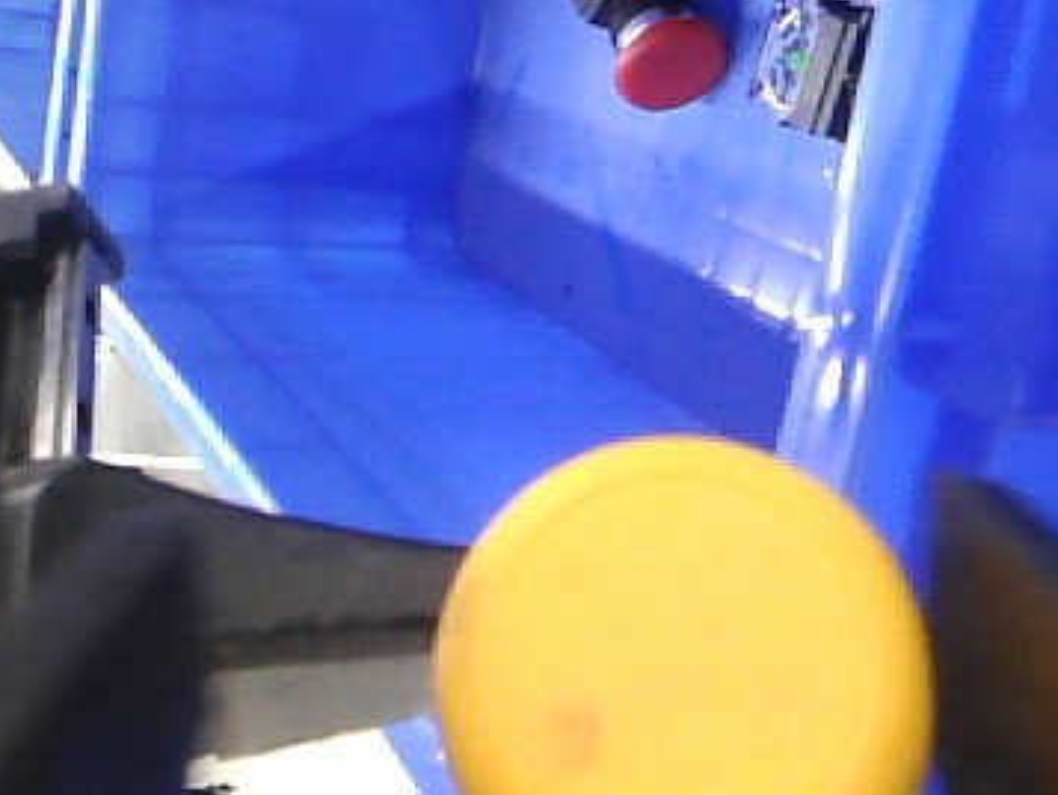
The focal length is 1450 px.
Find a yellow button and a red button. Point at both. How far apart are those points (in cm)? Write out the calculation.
Yellow button: pixel (686, 660), depth ~ 9.5 cm
Red button: pixel (671, 66), depth ~ 46.2 cm
Gap across the image ~ 8.0 cm
Depth gap = 46.2 - 9.5 = 36.7 cm
Straight-line distance = sqrt(gap across the image**2 + depth gap**2) = sqrt(8.0**2 + 36.7**2) = 37.6 cm
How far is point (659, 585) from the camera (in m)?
0.10
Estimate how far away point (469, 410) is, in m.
0.45
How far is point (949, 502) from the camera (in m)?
0.11
